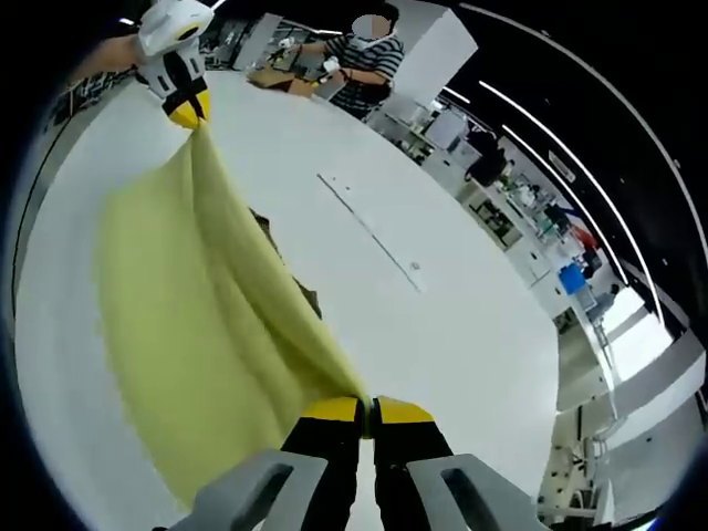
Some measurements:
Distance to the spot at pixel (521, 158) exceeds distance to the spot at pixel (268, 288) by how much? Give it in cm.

384.7 cm

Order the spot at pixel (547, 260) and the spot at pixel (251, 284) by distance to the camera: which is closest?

The spot at pixel (251, 284)

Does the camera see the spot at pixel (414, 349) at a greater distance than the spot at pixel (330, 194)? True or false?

False

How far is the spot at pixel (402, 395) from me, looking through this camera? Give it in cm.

22.3 cm

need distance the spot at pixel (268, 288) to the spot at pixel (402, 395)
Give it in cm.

17.1 cm

